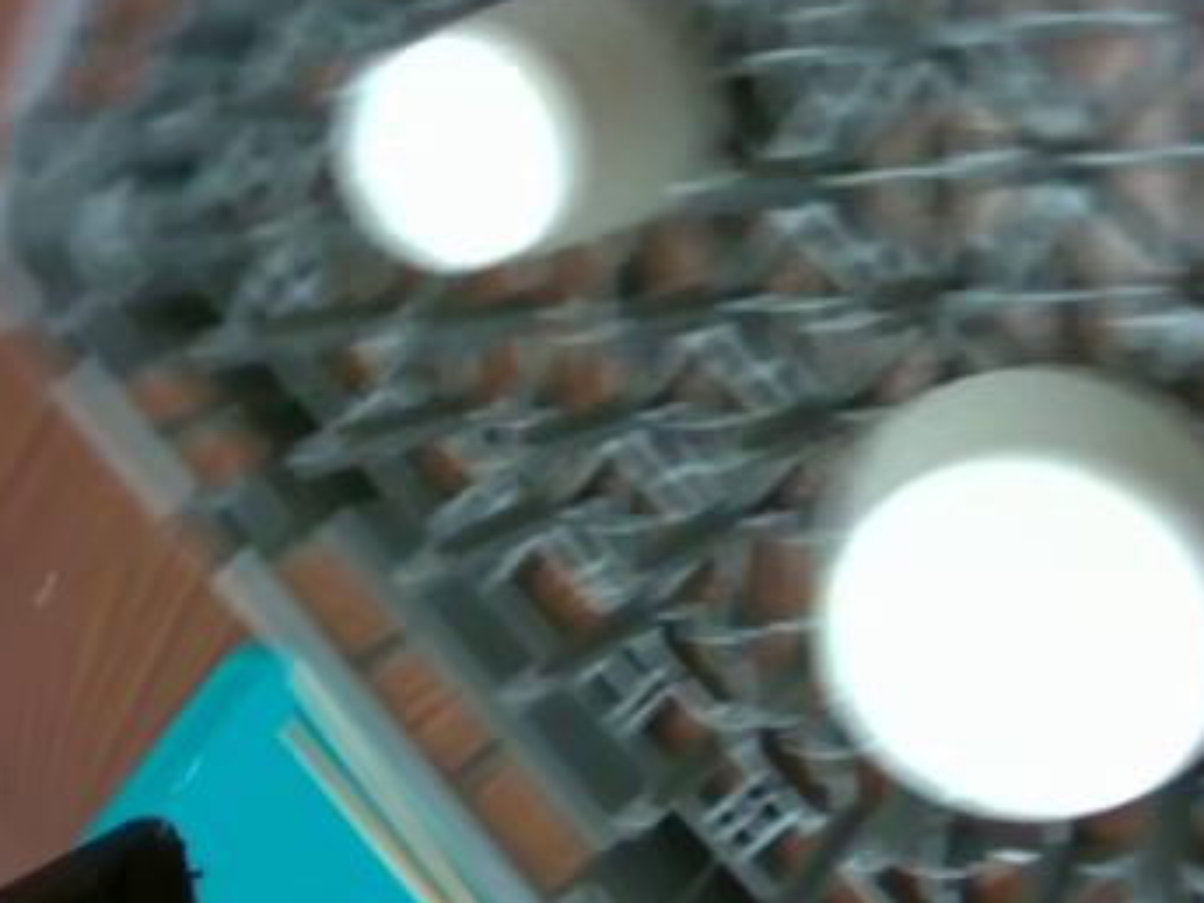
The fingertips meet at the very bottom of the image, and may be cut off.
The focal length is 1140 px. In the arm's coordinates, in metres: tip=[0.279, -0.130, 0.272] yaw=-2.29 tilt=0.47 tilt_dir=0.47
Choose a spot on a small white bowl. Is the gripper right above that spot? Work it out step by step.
Small white bowl: at (1041, 572)
Going straight down, the gripper lands at: (1094, 422)
Offset right in the image ≈ -0.005 m
Offset up in the image ≈ -0.031 m
Image right, in the arm's axes = (cos(yaw), sin(yaw)) = (cos(-2.29), sin(-2.29)) = (-0.659, -0.752)
Image up, in the arm's axes = (-sin(yaw), cos(yaw)) = (0.752, -0.659)
Move = offset right × image right + offset up × image up = -0.005 × (-0.659, -0.752) + (-0.031) × (0.752, -0.659) = (-0.020, 0.024) m
Goal = tip + move = (0.279, -0.130) + (-0.020, 0.024) = (0.259, -0.106) m
Distance to move = √((-0.020)² + 0.024²) = 0.031 m
Lined up (within 0.02 m)? 0.031 ≥ 0.02, so no
